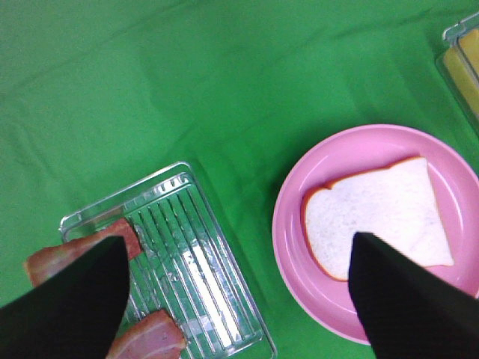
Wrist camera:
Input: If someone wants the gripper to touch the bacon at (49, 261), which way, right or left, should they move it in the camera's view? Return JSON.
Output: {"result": "left"}
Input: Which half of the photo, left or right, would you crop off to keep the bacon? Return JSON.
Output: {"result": "right"}
